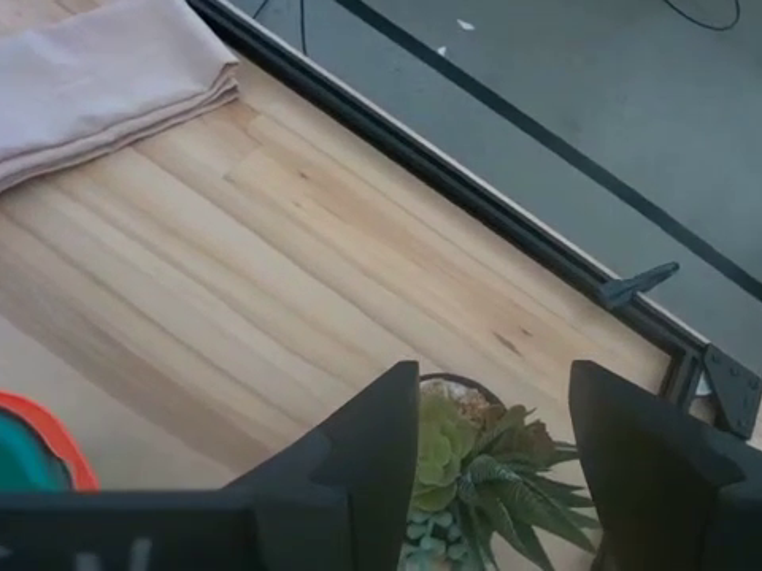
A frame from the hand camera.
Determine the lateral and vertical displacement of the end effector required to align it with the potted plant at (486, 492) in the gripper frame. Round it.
It's 1 cm to the right and 14 cm down in the gripper's frame.
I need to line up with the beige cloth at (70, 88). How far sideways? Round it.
Something like 30 cm to the left.
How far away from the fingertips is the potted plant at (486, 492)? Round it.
About 18 cm from the potted plant at (486, 492).
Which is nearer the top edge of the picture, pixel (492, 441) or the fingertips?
The fingertips are closer to the top edge than pixel (492, 441).
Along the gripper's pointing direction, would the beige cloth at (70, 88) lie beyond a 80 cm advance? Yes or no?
No.
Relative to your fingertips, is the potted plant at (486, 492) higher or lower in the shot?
The potted plant at (486, 492) is lower in the shot.
